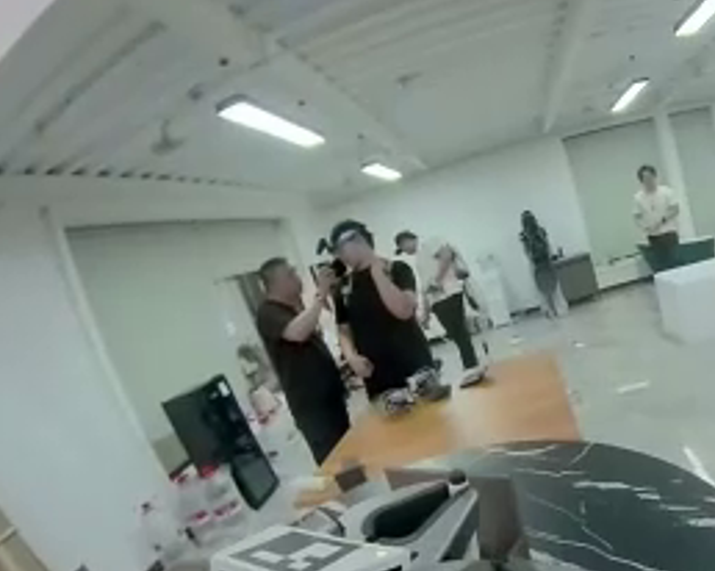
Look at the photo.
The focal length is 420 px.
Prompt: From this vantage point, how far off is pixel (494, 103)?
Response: 460 centimeters

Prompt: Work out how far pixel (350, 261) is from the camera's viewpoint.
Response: 233 centimeters

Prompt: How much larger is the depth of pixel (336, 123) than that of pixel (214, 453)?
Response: 83 centimeters

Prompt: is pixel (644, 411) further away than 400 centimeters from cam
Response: no

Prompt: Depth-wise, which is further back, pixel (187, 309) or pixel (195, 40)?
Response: pixel (187, 309)

